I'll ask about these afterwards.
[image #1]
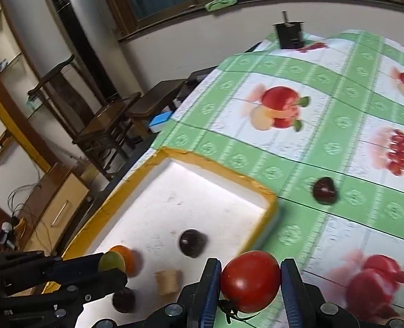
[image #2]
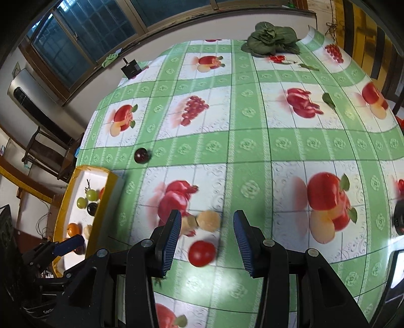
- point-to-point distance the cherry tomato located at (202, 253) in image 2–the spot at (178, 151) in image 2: 165 millimetres
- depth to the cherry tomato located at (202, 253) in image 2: 148 millimetres
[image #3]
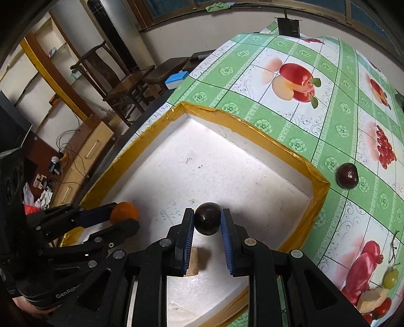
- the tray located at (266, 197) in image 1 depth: 212 millimetres
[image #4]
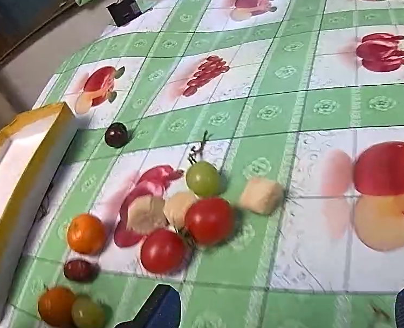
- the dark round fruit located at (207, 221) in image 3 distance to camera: 116 millimetres
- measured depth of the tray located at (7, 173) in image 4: 463 millimetres
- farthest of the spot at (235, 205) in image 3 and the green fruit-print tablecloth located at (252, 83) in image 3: the green fruit-print tablecloth located at (252, 83) in image 3
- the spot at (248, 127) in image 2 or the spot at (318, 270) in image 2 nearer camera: the spot at (318, 270) in image 2
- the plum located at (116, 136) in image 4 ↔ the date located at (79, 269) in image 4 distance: 164 millimetres
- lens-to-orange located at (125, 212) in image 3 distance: 140 millimetres
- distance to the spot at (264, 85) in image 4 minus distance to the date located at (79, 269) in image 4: 83 millimetres
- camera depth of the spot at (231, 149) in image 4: 288 millimetres
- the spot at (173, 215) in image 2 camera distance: 109 millimetres
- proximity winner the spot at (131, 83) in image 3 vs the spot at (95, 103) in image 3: the spot at (131, 83) in image 3
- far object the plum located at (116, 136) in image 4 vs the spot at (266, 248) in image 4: the plum located at (116, 136) in image 4
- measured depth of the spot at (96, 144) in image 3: 1274 millimetres
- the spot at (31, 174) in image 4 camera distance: 361 millimetres
